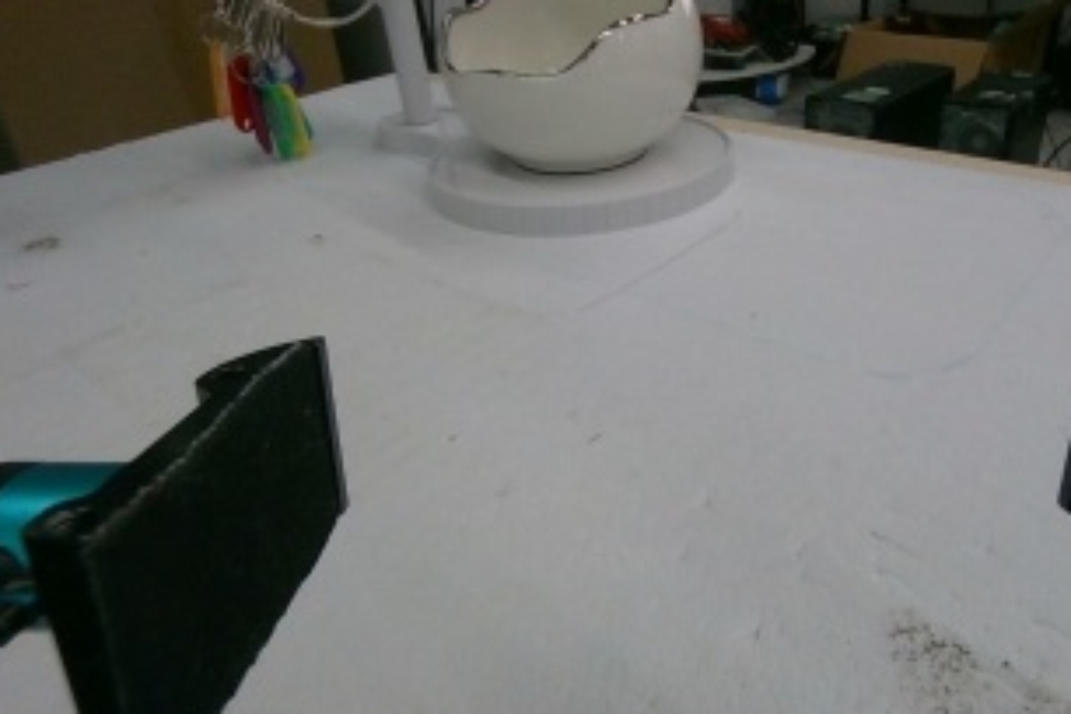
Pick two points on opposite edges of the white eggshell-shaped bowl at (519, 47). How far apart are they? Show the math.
Real span: about 12.1 cm
Edges: (467, 119), (690, 2)
Span in the image = sqrt((690 - 467)^2 + (119 - 2)^2) = 252 px
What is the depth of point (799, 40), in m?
3.327
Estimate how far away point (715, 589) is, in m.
0.177
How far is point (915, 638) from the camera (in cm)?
16.2
